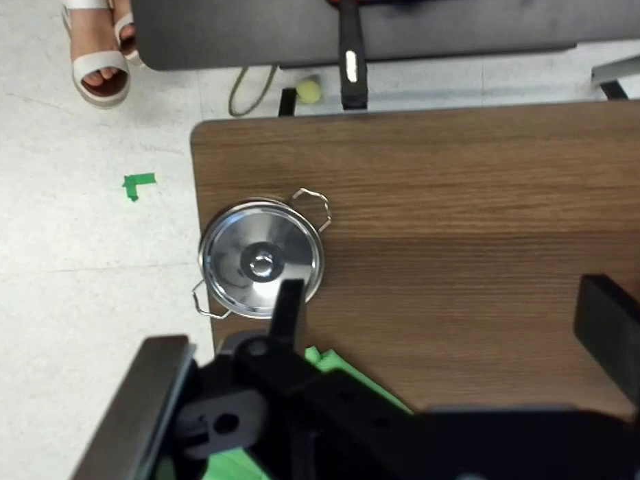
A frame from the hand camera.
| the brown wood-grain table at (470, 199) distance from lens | 42 centimetres |
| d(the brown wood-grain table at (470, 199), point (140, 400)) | 37 centimetres |
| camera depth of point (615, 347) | 13 centimetres |
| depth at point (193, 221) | 124 centimetres |
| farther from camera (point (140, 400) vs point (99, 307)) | Point (99, 307) |
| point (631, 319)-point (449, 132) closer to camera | Point (631, 319) |
